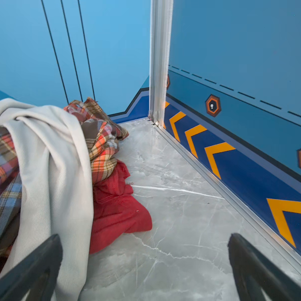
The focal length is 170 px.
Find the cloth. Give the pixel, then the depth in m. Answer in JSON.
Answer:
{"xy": [118, 205], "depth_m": 0.272}

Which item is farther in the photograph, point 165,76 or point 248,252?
point 165,76

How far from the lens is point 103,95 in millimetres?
488

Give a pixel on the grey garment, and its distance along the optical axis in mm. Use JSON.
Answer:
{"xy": [50, 167], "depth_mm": 184}

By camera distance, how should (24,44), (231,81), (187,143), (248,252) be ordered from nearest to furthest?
(248,252)
(231,81)
(24,44)
(187,143)

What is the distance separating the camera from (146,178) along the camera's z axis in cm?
34.9

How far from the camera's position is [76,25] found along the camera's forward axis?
0.374m

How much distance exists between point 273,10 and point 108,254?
399mm

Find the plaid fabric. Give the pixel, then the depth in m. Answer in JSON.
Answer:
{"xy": [102, 145], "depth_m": 0.246}

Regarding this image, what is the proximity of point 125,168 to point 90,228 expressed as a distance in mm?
144

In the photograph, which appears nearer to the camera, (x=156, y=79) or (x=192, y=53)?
(x=192, y=53)

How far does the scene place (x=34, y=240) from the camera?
0.151 meters

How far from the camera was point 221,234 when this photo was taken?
26.7 cm

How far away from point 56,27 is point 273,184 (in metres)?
0.530

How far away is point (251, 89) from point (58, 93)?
0.437 m

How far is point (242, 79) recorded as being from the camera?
0.306m

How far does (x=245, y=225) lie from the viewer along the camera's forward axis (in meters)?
0.280

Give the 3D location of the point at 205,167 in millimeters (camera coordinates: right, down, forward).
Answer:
(144, 42, 453)

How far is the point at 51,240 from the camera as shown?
0.282 ft

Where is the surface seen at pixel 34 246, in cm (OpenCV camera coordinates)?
(-10.5, 8.1, 15.1)
